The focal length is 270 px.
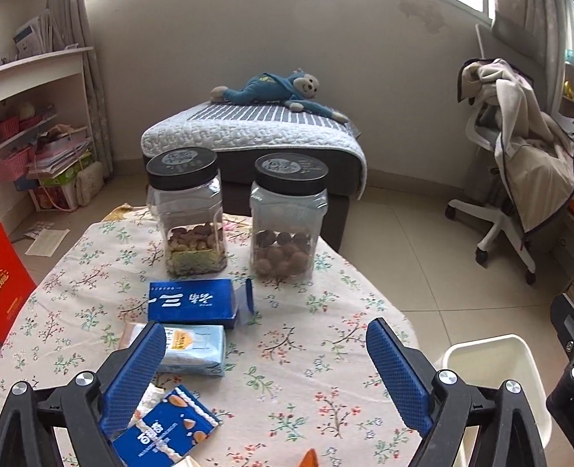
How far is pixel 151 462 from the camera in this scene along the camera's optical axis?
0.488 ft

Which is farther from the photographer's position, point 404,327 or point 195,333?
point 404,327

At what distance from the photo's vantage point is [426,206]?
3.916 feet

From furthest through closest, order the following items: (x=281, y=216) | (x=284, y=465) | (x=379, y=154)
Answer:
(x=379, y=154)
(x=281, y=216)
(x=284, y=465)

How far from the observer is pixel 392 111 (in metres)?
1.06

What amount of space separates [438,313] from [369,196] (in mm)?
660

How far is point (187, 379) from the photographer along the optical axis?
0.809ft

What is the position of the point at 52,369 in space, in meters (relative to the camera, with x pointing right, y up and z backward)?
(-0.302, -0.172, -0.206)

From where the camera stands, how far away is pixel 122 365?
0.07m

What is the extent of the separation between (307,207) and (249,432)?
0.841 feet

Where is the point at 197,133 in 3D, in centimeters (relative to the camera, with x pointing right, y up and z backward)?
(-21.1, 24.4, -58.5)

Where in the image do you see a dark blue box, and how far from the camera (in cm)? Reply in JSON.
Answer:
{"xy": [192, 302], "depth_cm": 28.5}

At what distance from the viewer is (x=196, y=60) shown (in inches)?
36.65

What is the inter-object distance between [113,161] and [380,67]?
1399 millimetres

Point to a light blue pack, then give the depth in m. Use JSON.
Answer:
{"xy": [194, 350], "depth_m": 0.245}

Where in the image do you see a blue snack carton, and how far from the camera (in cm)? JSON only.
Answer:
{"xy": [162, 436], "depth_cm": 17.1}

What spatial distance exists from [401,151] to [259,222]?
1.11 meters

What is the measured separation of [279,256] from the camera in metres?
0.36

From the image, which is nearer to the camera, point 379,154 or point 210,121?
point 210,121

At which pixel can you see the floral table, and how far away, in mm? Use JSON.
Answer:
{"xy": [297, 380], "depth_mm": 262}

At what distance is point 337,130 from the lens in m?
0.61
